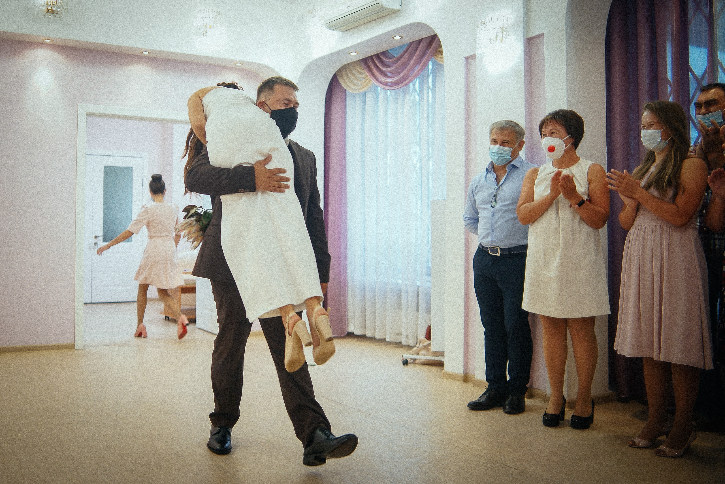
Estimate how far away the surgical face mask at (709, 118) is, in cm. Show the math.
Edges: (695, 119), (722, 116)
True size ~ 14.3 cm
Size in pixels = sqrt((722 - 695)**2 + (119 - 116)**2) = 27 px
Focal length ~ 560 px
Distance from the camera = focal length * true size / size in pixels = 560 * 14.3 / 27 = 296.6 cm
